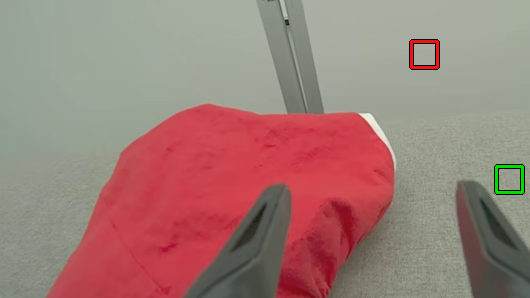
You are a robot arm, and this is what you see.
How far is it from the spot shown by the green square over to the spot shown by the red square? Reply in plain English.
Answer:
Approximately 45.9 centimetres.
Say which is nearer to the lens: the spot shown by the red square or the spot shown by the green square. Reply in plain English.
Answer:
The nearer one is the spot shown by the green square.
